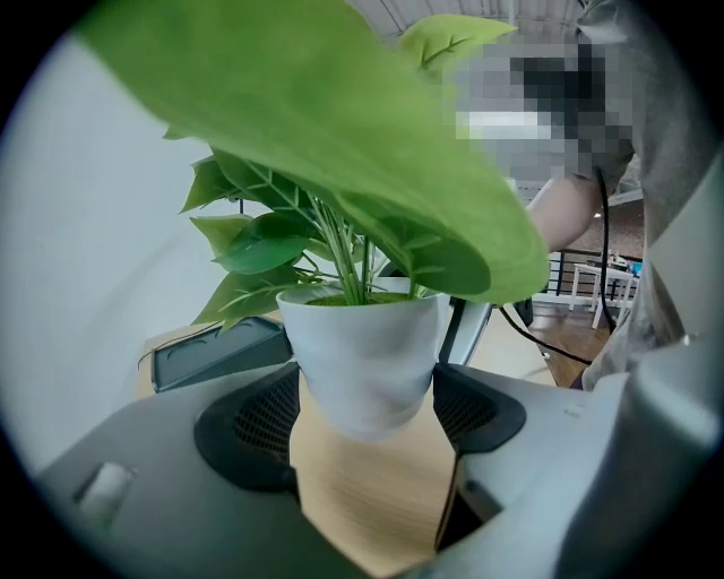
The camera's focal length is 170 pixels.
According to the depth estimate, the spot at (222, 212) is 530 millimeters from the camera.
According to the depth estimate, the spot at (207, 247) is 498 millimeters from the camera.
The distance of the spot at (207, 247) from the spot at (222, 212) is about 154 millimeters.
